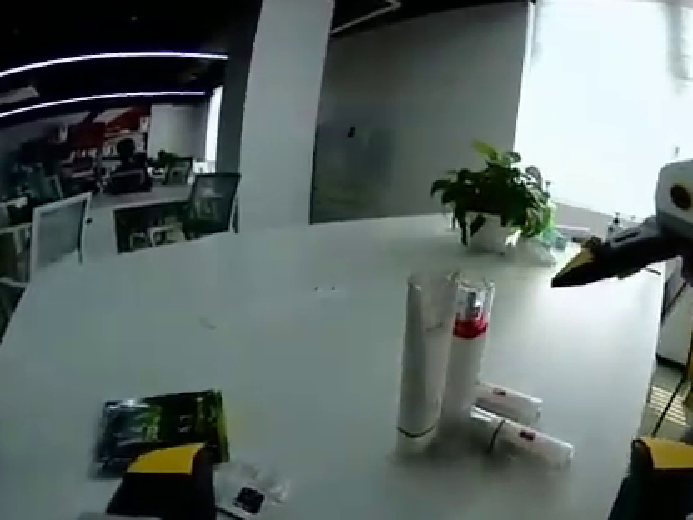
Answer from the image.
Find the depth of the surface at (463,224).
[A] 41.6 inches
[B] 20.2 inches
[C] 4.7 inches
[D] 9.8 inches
A

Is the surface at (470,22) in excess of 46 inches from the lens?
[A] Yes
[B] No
A

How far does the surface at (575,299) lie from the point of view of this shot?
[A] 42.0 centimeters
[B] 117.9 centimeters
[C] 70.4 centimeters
C

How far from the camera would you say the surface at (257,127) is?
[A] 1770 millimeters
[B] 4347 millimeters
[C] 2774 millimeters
C

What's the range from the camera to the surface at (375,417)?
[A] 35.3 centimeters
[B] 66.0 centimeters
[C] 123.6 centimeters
A

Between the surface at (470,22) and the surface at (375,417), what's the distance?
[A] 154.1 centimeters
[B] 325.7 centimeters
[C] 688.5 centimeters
B

